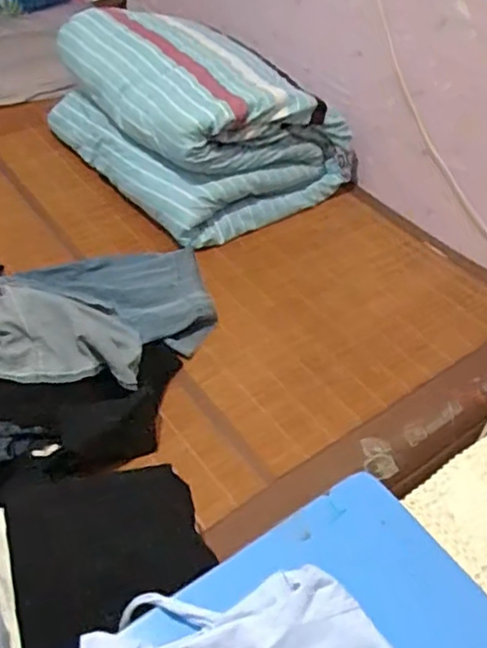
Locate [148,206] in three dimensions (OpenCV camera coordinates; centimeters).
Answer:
(-23.4, -29.0, 158.1)

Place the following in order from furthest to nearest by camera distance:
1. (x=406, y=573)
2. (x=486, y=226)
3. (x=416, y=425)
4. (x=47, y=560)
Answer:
(x=486, y=226) > (x=416, y=425) > (x=47, y=560) > (x=406, y=573)

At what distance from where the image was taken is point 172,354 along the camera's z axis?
1.271 metres

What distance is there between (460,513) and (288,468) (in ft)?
1.454

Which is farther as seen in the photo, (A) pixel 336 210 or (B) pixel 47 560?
(A) pixel 336 210

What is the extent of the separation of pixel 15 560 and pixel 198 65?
1151 mm

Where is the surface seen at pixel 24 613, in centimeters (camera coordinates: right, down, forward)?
(-28.7, 37.8, 86.0)

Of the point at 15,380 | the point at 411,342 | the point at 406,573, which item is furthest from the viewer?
the point at 411,342

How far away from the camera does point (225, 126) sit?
1.383 metres

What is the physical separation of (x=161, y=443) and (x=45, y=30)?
4.883 ft

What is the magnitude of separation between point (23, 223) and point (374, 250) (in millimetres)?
858

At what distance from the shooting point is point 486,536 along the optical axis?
0.699 metres

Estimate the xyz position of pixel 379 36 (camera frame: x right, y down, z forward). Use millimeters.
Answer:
(325, -689, 1537)

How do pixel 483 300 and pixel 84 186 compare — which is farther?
pixel 84 186

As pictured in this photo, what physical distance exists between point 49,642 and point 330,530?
432mm

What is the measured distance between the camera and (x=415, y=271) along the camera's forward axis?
1532mm

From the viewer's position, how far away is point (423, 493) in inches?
29.02

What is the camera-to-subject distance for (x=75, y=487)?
0.948 metres

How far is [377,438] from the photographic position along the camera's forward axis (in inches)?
46.15

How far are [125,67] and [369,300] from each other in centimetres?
81.5

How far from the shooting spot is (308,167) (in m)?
1.606

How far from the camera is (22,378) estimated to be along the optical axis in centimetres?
107.5

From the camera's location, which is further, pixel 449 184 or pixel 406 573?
pixel 449 184
